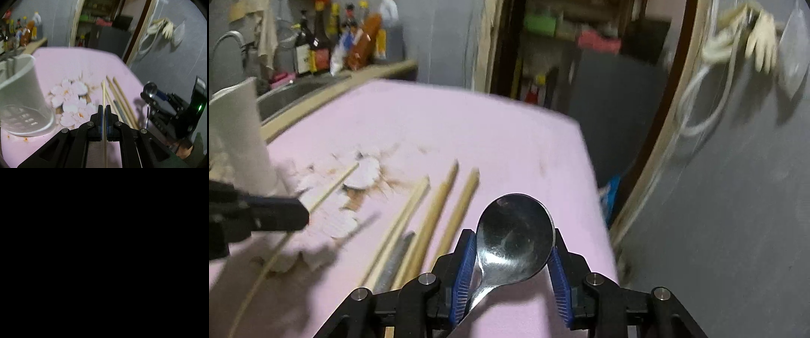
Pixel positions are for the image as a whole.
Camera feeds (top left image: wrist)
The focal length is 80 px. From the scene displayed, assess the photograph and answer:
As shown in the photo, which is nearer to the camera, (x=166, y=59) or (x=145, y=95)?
(x=145, y=95)

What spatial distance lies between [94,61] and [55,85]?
19.4 centimetres

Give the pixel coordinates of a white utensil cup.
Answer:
(21, 92)

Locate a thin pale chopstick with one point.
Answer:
(103,92)

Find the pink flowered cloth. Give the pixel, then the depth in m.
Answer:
[76, 65], 0.279 m

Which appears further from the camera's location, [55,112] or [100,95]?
[100,95]

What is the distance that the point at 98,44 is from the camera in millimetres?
1062

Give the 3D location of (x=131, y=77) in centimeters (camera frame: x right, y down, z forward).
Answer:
(11.4, -2.8, 32.5)

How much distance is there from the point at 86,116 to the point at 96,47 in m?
1.130

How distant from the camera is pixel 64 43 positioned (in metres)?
0.599

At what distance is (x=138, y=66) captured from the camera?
0.996 m

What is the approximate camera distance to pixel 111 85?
25.2 cm

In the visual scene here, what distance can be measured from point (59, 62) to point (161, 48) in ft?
3.002

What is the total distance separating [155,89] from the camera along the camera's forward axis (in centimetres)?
17.4

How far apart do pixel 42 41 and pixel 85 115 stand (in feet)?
2.057

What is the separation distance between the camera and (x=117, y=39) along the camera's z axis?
107.9 cm

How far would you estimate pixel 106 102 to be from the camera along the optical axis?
20.6 centimetres

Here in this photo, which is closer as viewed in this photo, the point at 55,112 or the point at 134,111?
the point at 55,112

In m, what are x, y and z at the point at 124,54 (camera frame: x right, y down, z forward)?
(0.351, -0.497, 1.282)

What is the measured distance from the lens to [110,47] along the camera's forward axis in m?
1.141
